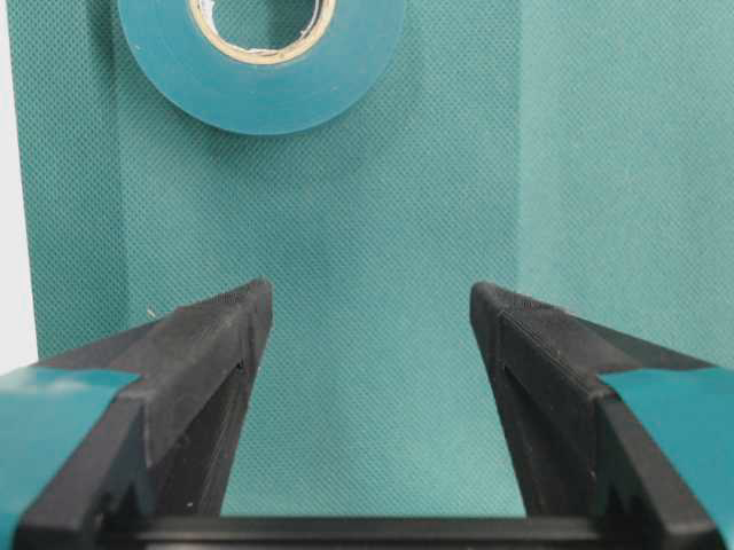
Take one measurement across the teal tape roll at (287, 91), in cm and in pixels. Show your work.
Actual size ≈ 6.0 cm
Opposite edges: (141, 67), (384, 67)
Apparent size = 384 - 141 = 243 px
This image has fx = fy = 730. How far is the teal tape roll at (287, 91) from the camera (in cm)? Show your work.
Distance from the camera = focal length * actual size / apparent size = 730 * 6.0 / 243 = 18.0 cm
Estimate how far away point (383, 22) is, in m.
0.180
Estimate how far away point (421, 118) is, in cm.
20.0
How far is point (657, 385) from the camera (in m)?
0.096
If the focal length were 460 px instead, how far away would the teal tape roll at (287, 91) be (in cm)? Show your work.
Distance from the camera = focal length * actual size / apparent size = 460 * 6.0 / 243 = 11.4 cm
